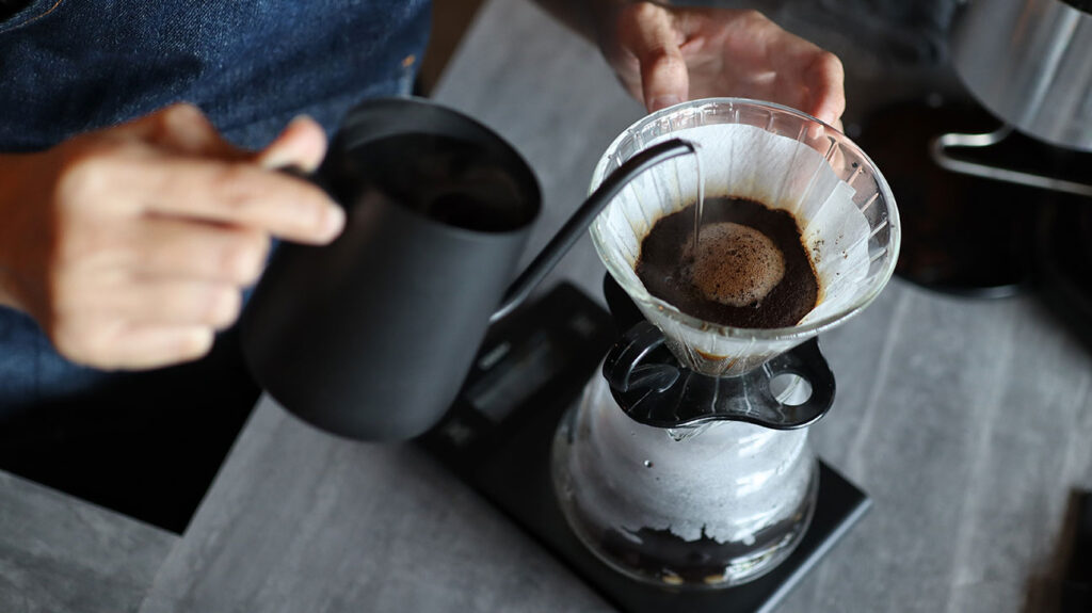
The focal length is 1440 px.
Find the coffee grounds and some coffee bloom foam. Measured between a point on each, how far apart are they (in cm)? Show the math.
Coffee grounds: at (732, 265), depth ≈ 58.0 cm
Coffee bloom foam: at (736, 264), depth ≈ 58.0 cm
Difference in the image plane ≈ 0.2 cm
Depth difference = 58.0 - 58.0 = 0.0 cm
Straight-line distance = √(difference in the image plane² + depth difference²) = √(0.2² + 0.0²) = 0.2 cm
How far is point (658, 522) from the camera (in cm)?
63.0
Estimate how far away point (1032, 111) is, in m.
0.75
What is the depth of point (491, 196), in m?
0.48
